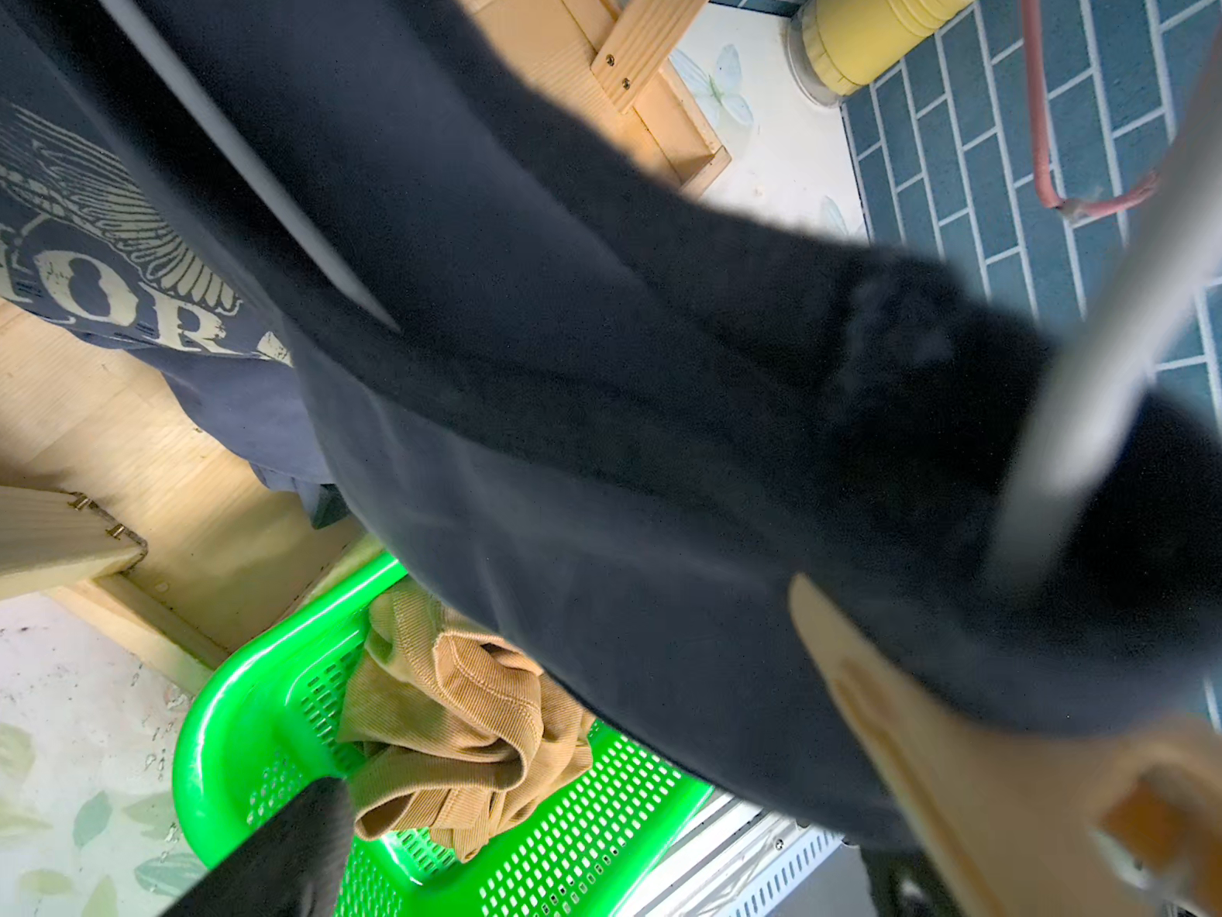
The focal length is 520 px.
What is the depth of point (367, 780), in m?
0.30
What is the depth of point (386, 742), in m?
0.32
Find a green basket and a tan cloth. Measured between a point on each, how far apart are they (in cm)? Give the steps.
Green basket: at (256, 744), depth ~ 29.9 cm
Tan cloth: at (473, 731), depth ~ 31.6 cm
Gap in the image plane ~ 12.0 cm
Depth gap = 31.6 - 29.9 = 1.7 cm
Straight-line distance = sqrt(gap in the image plane**2 + depth gap**2) = sqrt(12.0**2 + 1.7**2) = 12.1 cm
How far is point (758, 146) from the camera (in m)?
0.58
